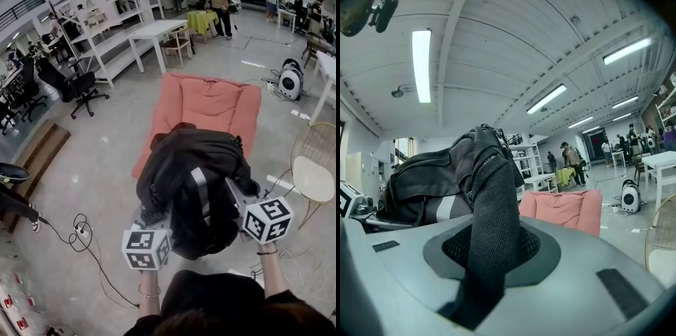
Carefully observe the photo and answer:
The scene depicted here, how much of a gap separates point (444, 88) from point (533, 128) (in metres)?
4.09

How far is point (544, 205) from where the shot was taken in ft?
2.54

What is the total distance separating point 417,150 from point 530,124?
7.84 m

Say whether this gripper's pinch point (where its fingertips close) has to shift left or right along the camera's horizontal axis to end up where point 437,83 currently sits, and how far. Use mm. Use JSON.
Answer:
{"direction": "left", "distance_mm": 1163}

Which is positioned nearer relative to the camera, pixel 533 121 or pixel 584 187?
pixel 584 187

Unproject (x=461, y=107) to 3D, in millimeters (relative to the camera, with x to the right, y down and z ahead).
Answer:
(-1151, -1549, 2097)

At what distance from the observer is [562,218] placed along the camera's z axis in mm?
625

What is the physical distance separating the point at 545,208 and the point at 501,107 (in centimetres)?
280.1

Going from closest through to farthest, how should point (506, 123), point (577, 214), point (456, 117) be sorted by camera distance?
point (577, 214) < point (456, 117) < point (506, 123)

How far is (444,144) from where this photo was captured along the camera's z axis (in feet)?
23.70

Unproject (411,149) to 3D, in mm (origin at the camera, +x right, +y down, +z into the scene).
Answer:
(-6877, -1360, 5166)

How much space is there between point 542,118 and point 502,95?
7.675 ft

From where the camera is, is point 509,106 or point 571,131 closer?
point 509,106

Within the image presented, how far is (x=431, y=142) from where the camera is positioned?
681.8 centimetres

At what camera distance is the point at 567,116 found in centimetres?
392.5

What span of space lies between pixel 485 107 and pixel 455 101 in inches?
33.00

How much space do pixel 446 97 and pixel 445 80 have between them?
17.47 inches

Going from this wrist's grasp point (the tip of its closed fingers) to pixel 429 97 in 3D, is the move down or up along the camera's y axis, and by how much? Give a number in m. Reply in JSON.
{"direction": "up", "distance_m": 1.225}

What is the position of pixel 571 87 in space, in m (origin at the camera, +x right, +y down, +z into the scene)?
(1.823, -2.184, 2.098)

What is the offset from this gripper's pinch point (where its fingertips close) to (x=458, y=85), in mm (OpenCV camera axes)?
(-887, -1671, 1322)

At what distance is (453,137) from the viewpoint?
24.704 feet

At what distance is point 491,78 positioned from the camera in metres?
1.52

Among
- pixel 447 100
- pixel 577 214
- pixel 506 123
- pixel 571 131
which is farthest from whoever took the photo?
pixel 571 131

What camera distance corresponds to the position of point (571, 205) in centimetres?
61.2

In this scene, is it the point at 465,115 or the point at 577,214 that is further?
the point at 465,115

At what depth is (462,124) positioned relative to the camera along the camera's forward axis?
9.498 ft

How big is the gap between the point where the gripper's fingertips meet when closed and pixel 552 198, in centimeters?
76.7
